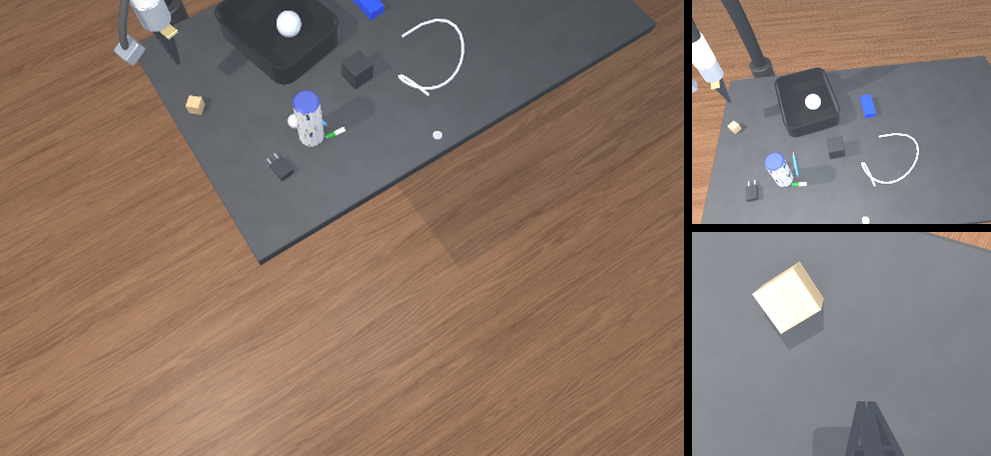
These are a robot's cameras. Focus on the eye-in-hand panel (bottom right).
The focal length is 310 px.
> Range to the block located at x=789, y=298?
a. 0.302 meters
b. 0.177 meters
b.
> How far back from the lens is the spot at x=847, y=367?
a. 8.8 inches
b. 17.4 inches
a.
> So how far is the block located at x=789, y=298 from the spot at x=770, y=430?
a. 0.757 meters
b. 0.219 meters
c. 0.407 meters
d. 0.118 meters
d.
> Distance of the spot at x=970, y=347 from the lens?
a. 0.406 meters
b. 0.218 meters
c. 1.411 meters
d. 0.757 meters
b.
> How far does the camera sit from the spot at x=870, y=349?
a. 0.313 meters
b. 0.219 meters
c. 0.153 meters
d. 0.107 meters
b.
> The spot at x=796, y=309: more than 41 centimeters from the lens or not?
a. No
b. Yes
a.
